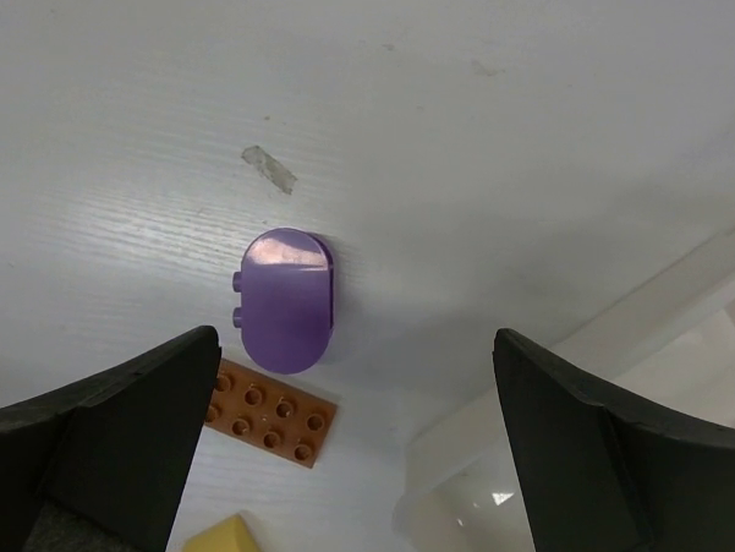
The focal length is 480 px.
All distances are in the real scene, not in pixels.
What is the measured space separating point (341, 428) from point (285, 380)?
0.04 meters

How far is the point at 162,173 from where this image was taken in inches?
9.22

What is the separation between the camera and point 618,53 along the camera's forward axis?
0.23m

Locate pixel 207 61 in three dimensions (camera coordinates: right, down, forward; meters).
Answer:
(-0.078, -0.104, 0.232)

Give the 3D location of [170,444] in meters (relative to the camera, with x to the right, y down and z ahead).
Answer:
(-0.048, 0.041, 0.116)

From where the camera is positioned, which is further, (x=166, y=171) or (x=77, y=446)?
(x=166, y=171)

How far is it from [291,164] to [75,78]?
0.369 ft

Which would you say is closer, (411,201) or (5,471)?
(5,471)

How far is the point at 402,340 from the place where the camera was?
0.24 meters

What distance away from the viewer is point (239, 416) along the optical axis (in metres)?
0.23

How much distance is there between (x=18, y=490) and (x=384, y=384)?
18.3 centimetres

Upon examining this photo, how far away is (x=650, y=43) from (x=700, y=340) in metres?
0.15

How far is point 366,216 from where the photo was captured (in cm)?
23.6

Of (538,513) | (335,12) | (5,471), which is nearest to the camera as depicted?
(5,471)

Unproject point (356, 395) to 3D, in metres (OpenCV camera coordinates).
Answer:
(-0.005, 0.060, 0.240)

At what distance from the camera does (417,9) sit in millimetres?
232

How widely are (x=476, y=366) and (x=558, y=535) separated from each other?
144 mm

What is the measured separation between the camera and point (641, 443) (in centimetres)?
6.7

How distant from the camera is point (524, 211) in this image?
0.24 metres

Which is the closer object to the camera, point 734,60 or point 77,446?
point 77,446

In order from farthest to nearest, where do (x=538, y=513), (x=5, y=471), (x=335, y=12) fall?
(x=335, y=12) > (x=538, y=513) > (x=5, y=471)

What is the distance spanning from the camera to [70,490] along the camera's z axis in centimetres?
7.9

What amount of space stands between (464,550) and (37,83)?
31.4 cm
